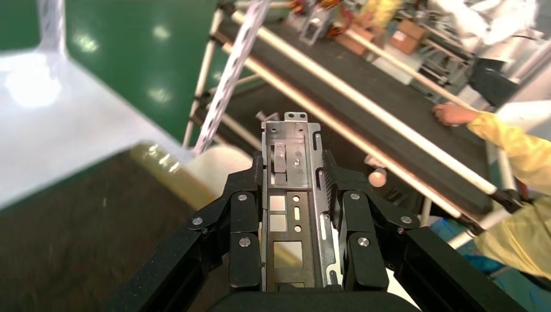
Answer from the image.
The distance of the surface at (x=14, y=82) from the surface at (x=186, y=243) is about 0.725 meters.
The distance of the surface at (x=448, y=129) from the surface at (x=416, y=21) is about 2.292 meters.
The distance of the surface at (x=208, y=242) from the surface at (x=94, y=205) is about 0.310 meters.
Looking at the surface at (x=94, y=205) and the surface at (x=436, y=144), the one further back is the surface at (x=436, y=144).
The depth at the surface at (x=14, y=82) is 0.578 meters.
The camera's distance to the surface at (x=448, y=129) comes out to 1.090 meters.
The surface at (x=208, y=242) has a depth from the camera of 0.105 meters.
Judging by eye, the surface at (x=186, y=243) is 0.095 meters from the camera.
